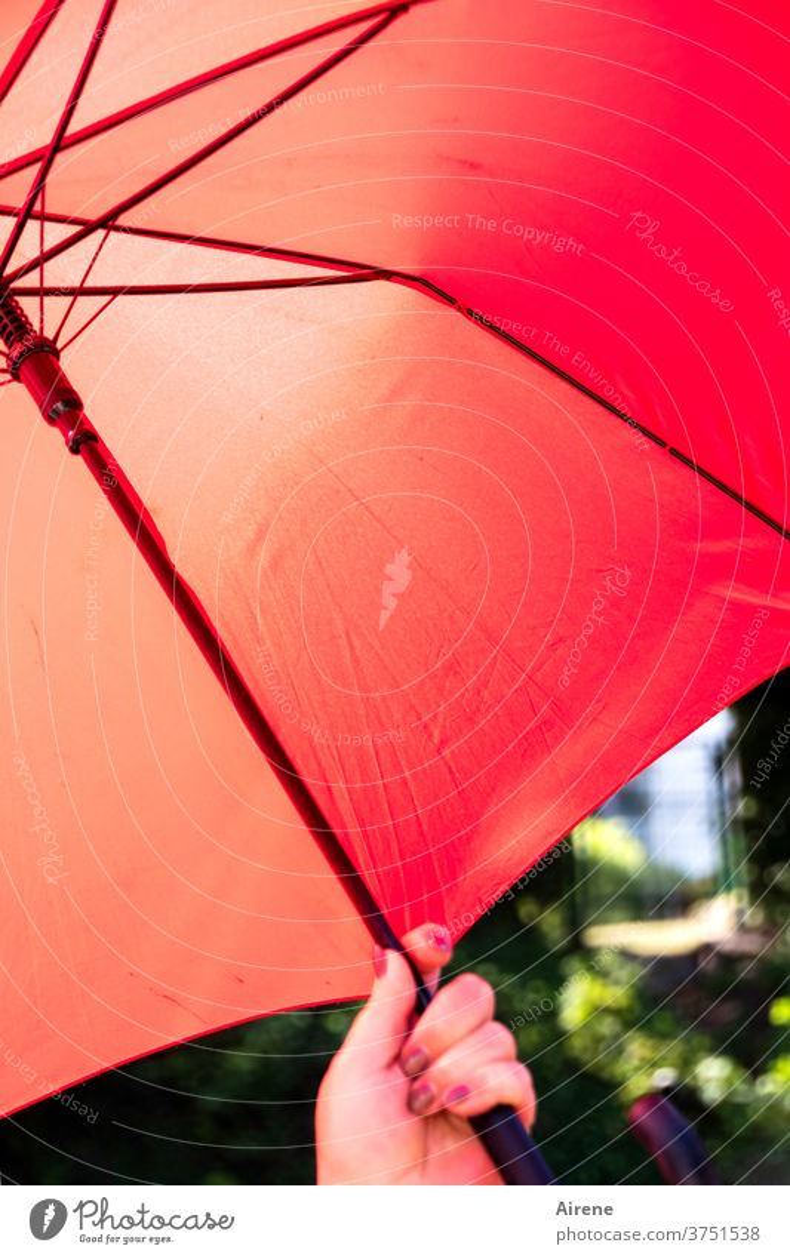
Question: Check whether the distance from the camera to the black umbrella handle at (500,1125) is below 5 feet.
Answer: yes

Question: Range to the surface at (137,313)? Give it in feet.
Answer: 4.3 feet

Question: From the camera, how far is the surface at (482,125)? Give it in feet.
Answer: 4.0 feet

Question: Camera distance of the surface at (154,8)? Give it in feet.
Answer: 3.8 feet

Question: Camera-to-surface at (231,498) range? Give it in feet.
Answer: 4.4 feet

